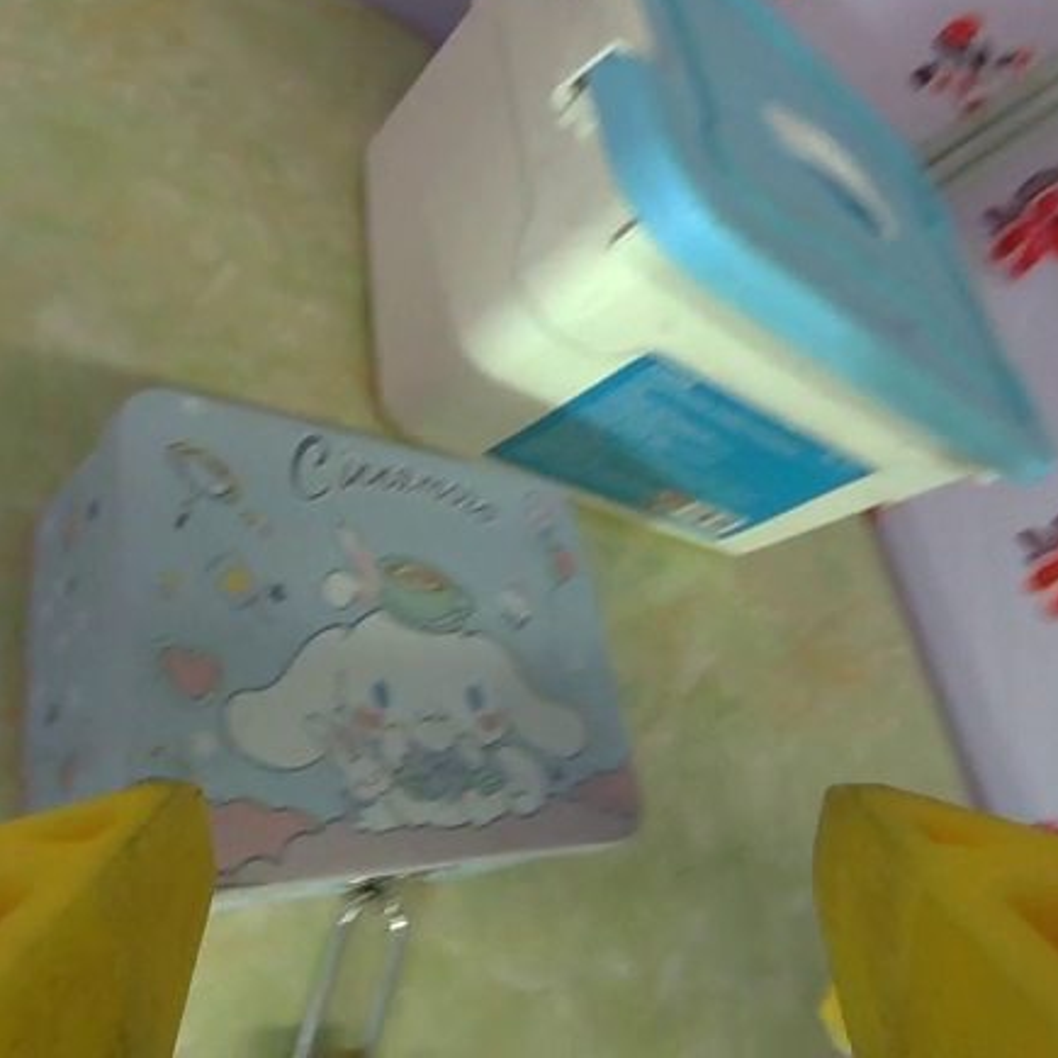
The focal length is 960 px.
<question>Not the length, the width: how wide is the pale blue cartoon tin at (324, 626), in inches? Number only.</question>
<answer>5.1</answer>
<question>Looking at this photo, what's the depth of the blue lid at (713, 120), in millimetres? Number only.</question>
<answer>349</answer>
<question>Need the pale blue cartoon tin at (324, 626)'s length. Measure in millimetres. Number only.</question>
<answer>183</answer>
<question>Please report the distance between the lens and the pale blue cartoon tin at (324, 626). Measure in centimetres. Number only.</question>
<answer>26.1</answer>
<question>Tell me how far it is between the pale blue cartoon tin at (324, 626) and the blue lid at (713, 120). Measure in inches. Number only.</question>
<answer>9.0</answer>
